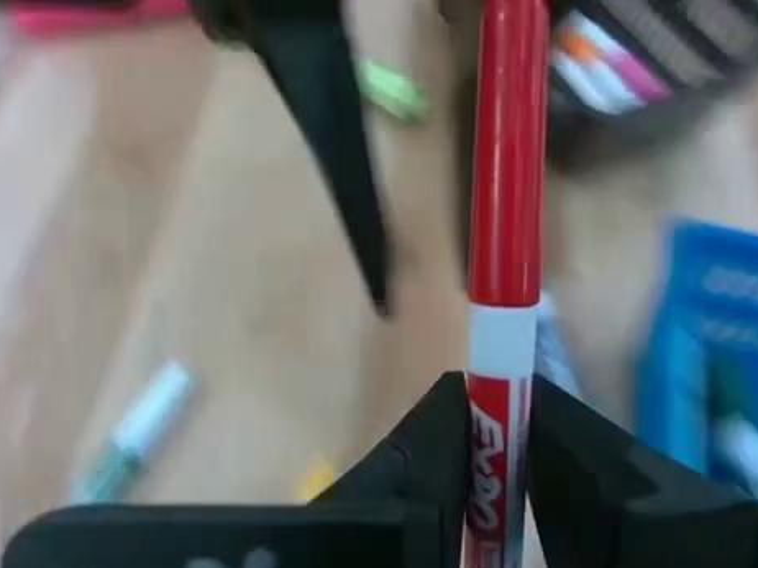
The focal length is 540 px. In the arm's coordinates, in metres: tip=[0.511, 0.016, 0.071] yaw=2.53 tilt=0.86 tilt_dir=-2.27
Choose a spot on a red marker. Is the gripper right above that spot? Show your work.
Red marker: at (499, 196)
Going straight down, the gripper lands at: (493, 390)
Gap right in the image: about -0.006 m
Gap up in the image: about 0.017 m
Image right, in the arm's axes = (cos(yaw), sin(yaw)) = (cos(2.53), sin(2.53)) = (-0.819, 0.574)
Image up, in the arm's axes = (-sin(yaw), cos(yaw)) = (-0.574, -0.819)
Move = gap right * image right + gap up * image up = -0.006 * (-0.819, 0.574) + 0.017 * (-0.574, -0.819) = (-0.005, -0.017) m
New position = tip + move = (0.511, 0.016) + (-0.005, -0.017) = (0.506, -0.001) m
Length of the move = sqrt((-0.005)^2 + (-0.017)^2) = 0.018 m
Lined up (within 0.02 m)? 0.018 < 0.02, so yes
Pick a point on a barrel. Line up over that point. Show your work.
Barrel: at (486, 442)
Going straight down, the gripper lands at: (493, 390)
Gap right in the image: about -0.005 m
Gap up in the image: about -0.015 m
Image right, in the arm's axes = (cos(yaw), sin(yaw)) = (cos(2.53), sin(2.53)) = (-0.819, 0.574)
Image up, in the arm's axes = (-sin(yaw), cos(yaw)) = (-0.574, -0.819)
Move = gap right * image right + gap up * image up = -0.005 * (-0.819, 0.574) + (-0.015) * (-0.574, -0.819) = (0.013, 0.009) m
New position = tip + move = (0.511, 0.016) + (0.013, 0.009) = (0.524, 0.025) m
Length of the move = sqrt(0.013^2 + 0.009^2) = 0.016 m
Lined up already (within 0.02 m)? 0.016 < 0.02, so yes
